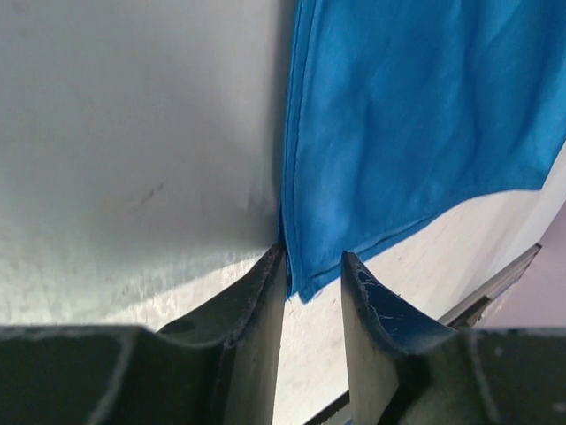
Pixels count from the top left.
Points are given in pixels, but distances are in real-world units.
The Euclidean distance from point (192, 59) to point (178, 179) measures 3 centimeters.
The segment joining point (363, 100) and point (500, 96) has a length of 11 centimeters.
The camera depth at point (348, 128) is 14 centimeters.
Along the camera's viewing axis, point (192, 59) is 9 centimeters out.
Between point (164, 268) and point (74, 108), the one that lies farther from the camera is point (164, 268).
In camera coordinates, point (178, 179) has a depth of 11 centimeters.
Judging by eye, point (363, 100) is 14 centimeters from the camera.
Point (348, 128) lies at a distance from point (164, 268) of about 8 centimeters.
